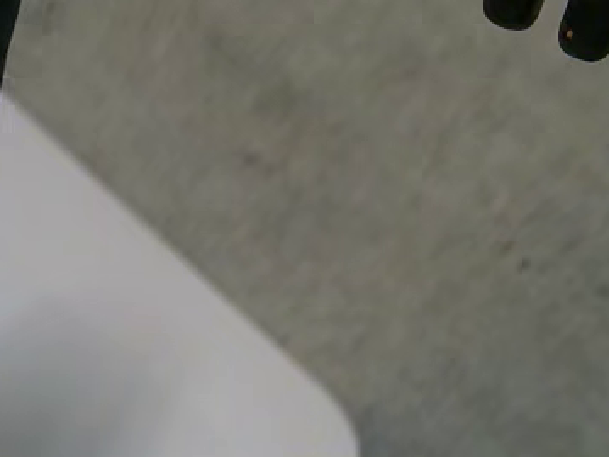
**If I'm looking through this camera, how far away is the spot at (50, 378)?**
0.36 meters

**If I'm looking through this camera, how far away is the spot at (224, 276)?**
0.60 meters

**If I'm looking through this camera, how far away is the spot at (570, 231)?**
0.56 meters

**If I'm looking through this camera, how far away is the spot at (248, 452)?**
0.45 meters

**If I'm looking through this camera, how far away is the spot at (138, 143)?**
0.57 meters

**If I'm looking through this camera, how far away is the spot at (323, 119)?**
0.55 meters

